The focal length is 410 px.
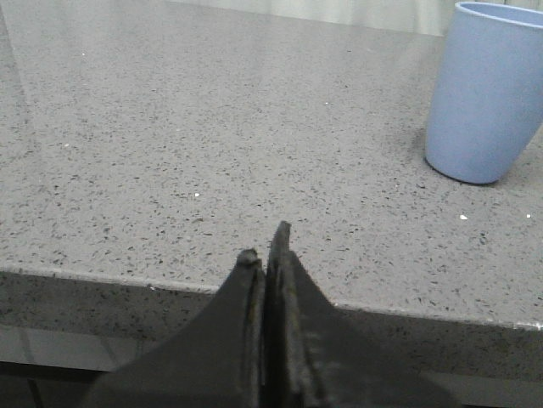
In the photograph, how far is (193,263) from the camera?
0.194m

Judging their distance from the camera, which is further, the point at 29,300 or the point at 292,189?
the point at 292,189

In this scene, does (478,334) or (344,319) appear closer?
(344,319)

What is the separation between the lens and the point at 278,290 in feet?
0.311

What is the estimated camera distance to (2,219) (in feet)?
0.672

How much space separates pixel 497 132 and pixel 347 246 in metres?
0.126

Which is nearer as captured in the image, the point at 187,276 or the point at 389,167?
the point at 187,276

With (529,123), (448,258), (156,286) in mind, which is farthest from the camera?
(529,123)

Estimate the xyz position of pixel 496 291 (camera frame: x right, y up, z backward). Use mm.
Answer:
(108, -51, -202)

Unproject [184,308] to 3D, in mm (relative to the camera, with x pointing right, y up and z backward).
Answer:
(-39, -55, -184)

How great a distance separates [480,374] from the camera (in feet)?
0.640

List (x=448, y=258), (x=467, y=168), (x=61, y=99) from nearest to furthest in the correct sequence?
(x=448, y=258)
(x=467, y=168)
(x=61, y=99)

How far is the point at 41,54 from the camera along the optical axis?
16.30 inches

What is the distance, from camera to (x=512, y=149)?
0.269m

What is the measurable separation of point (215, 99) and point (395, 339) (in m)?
0.256

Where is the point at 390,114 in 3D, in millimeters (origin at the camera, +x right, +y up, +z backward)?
(109, 65, -386)

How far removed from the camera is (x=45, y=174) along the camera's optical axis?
241mm

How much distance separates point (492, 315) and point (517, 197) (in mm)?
125

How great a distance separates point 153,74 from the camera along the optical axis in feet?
1.327

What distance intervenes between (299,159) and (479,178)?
4.81 inches

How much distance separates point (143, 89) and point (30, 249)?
21.1 centimetres

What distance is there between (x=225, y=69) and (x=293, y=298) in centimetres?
39.0

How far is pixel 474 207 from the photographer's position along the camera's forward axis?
26.3cm
